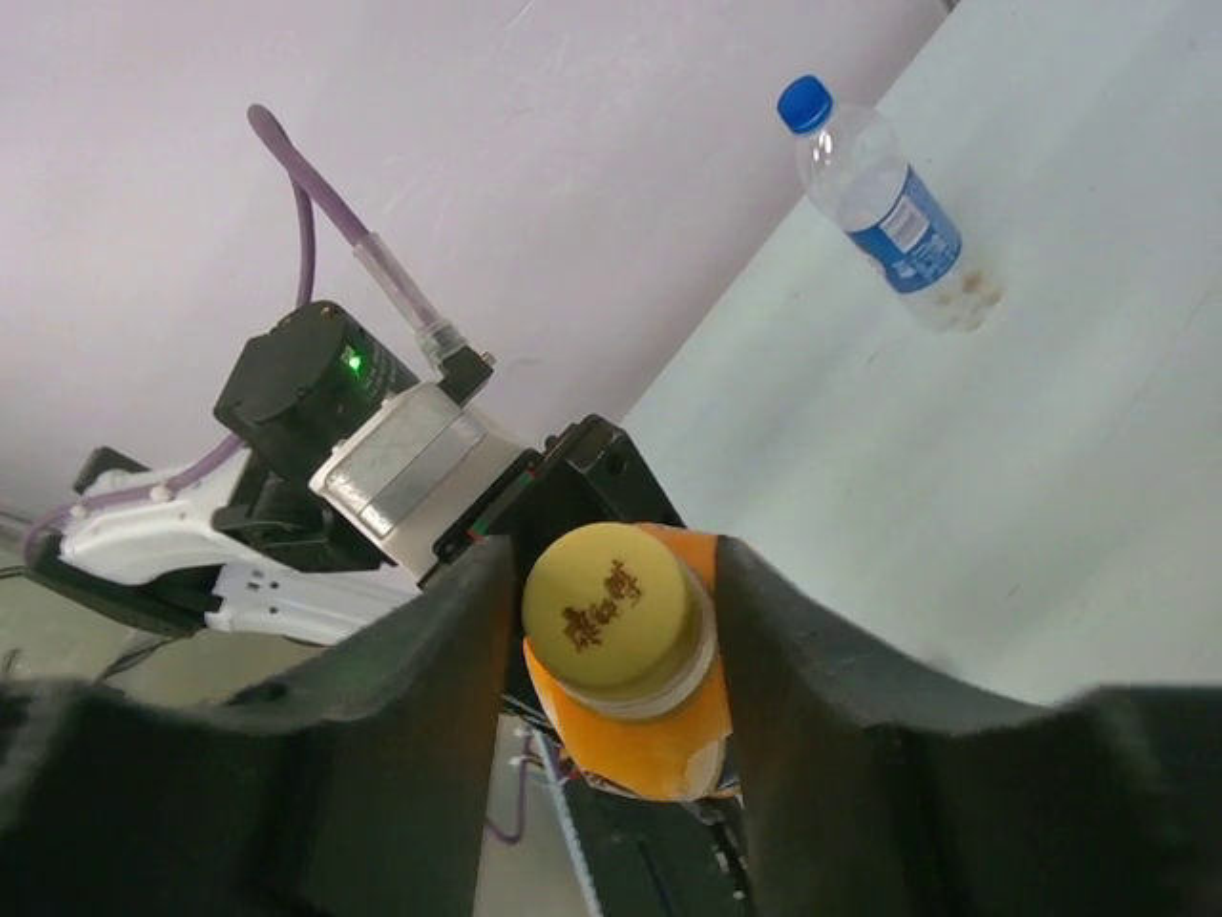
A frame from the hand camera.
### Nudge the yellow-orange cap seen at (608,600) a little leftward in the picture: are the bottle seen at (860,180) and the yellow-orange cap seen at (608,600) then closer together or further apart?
further apart

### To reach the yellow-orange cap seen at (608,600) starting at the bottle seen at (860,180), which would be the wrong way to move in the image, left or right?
right

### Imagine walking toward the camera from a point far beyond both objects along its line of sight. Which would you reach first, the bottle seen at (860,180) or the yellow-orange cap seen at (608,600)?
the bottle

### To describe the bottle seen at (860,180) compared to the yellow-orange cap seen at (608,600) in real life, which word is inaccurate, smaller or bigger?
smaller

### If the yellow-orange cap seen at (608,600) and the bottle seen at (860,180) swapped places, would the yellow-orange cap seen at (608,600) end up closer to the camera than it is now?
no

